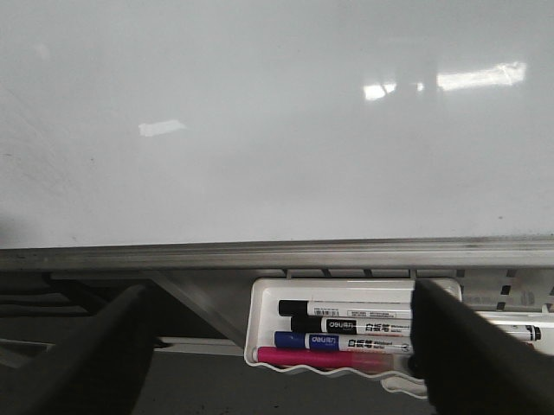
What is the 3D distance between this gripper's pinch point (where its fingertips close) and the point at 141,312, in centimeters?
3.8

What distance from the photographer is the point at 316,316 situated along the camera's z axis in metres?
0.412

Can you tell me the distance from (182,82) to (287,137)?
7.7 centimetres

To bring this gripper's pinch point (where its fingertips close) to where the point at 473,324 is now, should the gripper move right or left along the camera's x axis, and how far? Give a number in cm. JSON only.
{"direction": "right", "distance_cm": 3.9}

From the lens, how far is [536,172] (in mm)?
230

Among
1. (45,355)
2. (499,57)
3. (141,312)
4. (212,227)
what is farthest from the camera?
(212,227)

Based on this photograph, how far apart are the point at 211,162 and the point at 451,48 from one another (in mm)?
158

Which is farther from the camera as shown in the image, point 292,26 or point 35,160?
point 35,160

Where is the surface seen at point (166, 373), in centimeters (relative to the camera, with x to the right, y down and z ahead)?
(-31.7, 48.9, 119.0)

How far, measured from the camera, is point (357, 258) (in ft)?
0.899

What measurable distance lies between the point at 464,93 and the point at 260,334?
30.6 centimetres

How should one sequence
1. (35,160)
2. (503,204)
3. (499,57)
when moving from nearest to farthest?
(499,57) → (503,204) → (35,160)

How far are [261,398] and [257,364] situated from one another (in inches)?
29.13

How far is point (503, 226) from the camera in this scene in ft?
0.801

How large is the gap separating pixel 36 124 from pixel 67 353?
28.7 centimetres

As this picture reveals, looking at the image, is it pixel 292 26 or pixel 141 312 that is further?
pixel 292 26

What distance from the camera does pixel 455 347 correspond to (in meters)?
0.087

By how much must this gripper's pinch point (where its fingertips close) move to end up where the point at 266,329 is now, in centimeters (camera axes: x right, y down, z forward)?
(-1.5, 10.2, 31.5)

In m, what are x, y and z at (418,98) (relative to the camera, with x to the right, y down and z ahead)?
(0.076, -0.055, 0.235)

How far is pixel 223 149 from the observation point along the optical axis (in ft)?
0.915

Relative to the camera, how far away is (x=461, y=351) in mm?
84

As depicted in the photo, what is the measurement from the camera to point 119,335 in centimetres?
9.0

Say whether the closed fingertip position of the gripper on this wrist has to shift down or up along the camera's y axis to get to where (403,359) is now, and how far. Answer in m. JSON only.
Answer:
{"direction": "down", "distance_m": 0.112}

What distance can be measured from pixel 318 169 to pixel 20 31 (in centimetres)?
22.7

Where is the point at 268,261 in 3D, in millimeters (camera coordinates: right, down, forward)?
(-8, 44, 293)

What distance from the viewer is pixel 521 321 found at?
43.9 centimetres

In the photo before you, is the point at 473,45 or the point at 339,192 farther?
the point at 339,192
